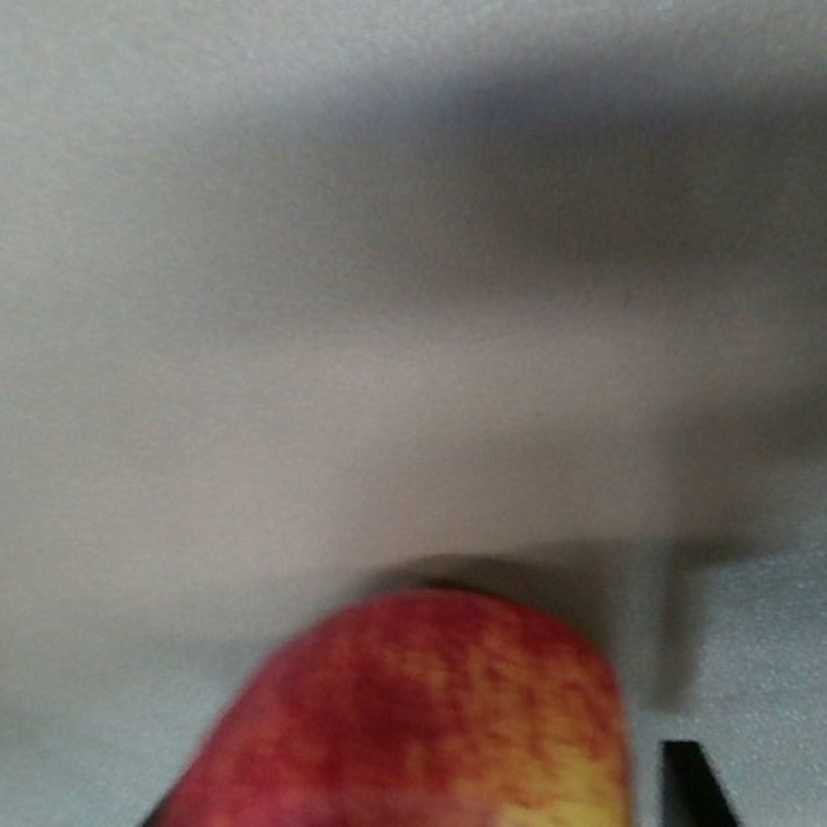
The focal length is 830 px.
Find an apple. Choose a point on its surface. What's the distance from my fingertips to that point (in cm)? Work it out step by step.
Where the fingertips would meet: at (455, 773), depth ≈ 16.4 cm
Apple: at (384, 774), depth ≈ 9.8 cm
Forward = object depth - fingertip depth = 9.8 - 16.4 = -6.6 cm
Right of the fingertips ≈ -0.4 cm
Down from the fingertips ≈ -2.5 cm
Total distance = sqrt(forward^2 + right^2 + down^2) = sqrt((-6.6)^2 + (-0.4)^2 + (-2.5)^2) = 7.1 cm
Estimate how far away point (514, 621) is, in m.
0.13
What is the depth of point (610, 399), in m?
0.12
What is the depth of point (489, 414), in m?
0.12
